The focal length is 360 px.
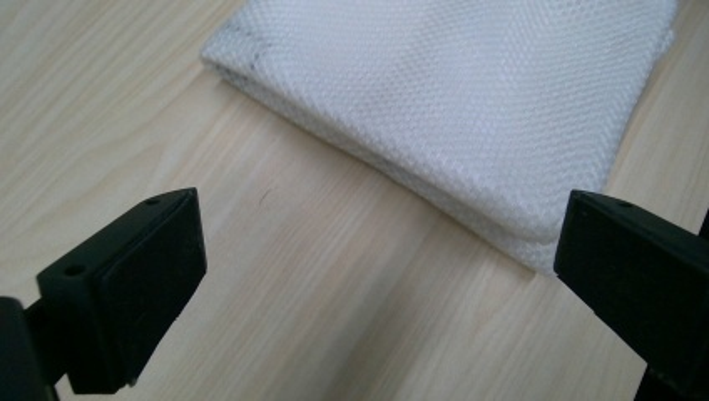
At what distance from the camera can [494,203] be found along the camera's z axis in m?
0.152

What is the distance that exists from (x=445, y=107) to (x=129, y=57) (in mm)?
169

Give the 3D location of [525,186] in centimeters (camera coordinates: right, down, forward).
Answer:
(7.3, -0.6, 15.5)

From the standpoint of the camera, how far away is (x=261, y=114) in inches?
7.32

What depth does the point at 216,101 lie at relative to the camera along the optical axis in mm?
188

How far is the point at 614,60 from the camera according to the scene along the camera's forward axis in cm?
17.8

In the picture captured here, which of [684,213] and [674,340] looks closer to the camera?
[674,340]

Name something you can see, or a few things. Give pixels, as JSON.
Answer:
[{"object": "mesh bag", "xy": [467, 101]}]

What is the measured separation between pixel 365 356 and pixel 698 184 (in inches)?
7.26

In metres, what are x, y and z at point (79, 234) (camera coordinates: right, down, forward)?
(-0.127, 0.016, 0.166)

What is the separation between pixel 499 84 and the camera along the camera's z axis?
17.4cm

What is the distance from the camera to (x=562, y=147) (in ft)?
0.533

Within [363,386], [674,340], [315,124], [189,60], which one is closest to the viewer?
[674,340]

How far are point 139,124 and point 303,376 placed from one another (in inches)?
5.74

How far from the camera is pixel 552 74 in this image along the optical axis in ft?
0.575

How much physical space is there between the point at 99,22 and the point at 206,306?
0.170 metres

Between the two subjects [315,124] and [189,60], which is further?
[189,60]

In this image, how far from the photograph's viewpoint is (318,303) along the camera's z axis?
0.160 metres
